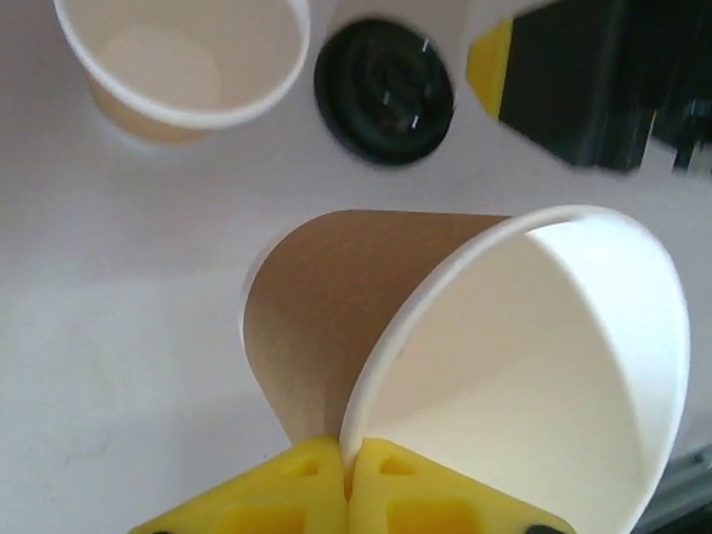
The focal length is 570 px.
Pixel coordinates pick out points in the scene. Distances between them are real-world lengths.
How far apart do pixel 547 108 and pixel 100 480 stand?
0.796 feet

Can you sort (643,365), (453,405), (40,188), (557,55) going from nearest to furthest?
1. (643,365)
2. (453,405)
3. (557,55)
4. (40,188)

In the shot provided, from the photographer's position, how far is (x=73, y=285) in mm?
251

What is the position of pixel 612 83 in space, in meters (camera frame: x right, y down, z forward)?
(0.079, -0.057, 0.175)

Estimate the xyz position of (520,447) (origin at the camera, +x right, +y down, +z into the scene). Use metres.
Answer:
(0.043, 0.047, 0.148)

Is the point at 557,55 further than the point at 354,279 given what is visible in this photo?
Yes

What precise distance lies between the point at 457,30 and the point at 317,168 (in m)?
0.139

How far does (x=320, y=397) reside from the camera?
9.7cm

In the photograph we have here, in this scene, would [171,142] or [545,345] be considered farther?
[171,142]

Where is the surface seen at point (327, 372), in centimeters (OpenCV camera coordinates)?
(-0.5, 1.8, 9.7)

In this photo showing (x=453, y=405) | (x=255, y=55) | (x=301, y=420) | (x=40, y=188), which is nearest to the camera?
(x=301, y=420)

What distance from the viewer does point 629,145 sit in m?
0.180

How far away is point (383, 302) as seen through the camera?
92 mm

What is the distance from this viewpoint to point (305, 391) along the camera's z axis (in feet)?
0.339

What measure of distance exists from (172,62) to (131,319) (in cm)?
12.8

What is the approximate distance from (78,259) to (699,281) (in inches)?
17.90

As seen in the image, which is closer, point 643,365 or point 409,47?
point 643,365

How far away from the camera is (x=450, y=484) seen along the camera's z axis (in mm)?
75

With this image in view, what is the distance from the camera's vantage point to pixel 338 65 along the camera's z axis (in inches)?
12.14

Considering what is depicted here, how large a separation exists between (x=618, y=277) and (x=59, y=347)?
0.229 meters

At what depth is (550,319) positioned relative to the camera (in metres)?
0.139

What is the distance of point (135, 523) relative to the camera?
0.258 meters

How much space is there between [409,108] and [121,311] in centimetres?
19.0
